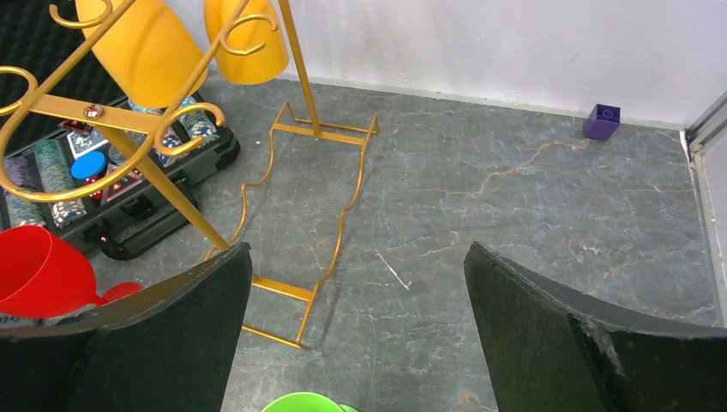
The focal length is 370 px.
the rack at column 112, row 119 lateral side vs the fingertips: Left.
